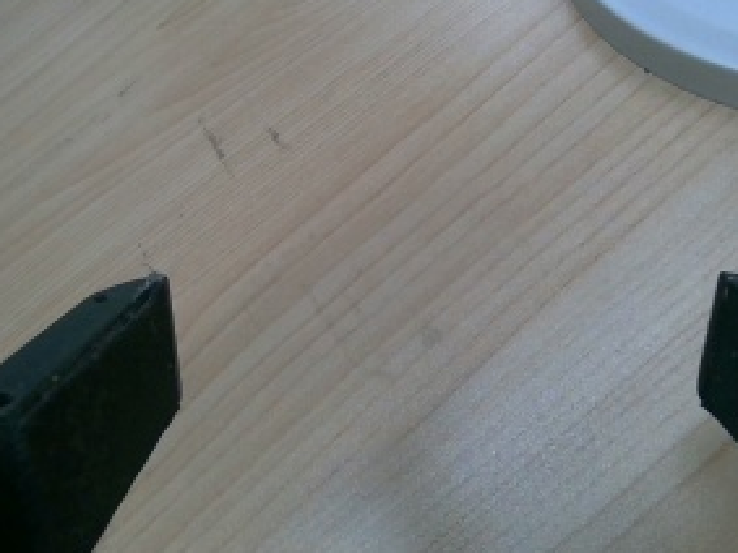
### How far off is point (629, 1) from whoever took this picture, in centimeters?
16.6 cm.

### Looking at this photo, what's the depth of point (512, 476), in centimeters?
13.2 cm.

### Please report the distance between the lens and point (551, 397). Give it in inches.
5.4 in.

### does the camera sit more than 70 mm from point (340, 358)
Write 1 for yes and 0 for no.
1

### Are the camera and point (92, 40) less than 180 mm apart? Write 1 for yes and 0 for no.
0

